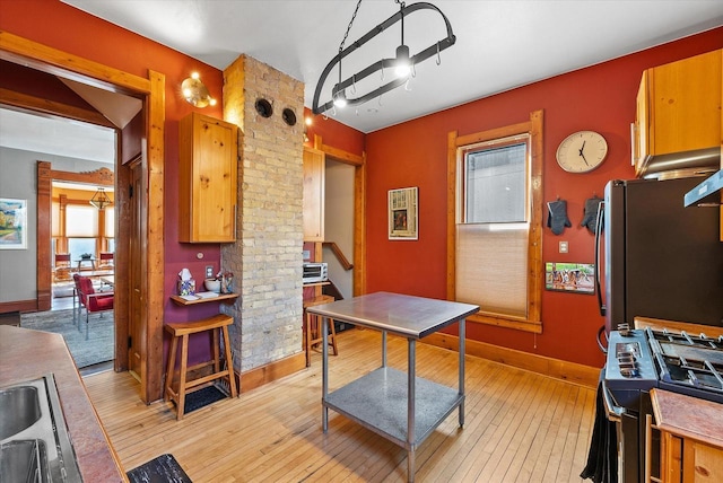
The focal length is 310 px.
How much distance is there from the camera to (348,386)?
99.2 inches

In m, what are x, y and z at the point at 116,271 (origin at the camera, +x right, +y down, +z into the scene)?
(-2.61, 0.32, 3.30)

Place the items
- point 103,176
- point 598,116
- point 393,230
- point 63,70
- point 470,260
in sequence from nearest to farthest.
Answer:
point 63,70 → point 598,116 → point 470,260 → point 393,230 → point 103,176

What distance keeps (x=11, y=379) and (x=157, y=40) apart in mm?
2749

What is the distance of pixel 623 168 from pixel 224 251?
3.86 meters

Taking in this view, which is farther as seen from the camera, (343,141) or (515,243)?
(343,141)

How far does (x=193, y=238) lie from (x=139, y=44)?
65.5 inches

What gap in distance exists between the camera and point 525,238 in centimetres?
339

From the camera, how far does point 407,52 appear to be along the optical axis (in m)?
1.73

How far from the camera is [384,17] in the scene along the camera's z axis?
7.72 feet

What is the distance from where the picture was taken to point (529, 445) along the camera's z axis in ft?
7.08

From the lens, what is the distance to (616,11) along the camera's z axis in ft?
7.48

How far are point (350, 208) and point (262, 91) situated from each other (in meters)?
2.41

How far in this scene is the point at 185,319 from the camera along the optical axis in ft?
9.45

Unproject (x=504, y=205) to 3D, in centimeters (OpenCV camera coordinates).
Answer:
(166, -41, 358)

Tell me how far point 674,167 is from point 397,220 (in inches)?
117

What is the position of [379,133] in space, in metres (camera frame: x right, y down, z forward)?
(0.27, -1.66, 4.75)

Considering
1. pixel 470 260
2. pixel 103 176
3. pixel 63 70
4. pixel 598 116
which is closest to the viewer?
pixel 63 70

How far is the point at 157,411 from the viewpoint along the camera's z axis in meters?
2.54

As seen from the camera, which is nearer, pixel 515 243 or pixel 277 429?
pixel 277 429

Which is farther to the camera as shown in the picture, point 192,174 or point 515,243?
point 515,243

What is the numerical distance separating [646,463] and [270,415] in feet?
7.81

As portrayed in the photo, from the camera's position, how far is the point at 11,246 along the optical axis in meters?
5.52
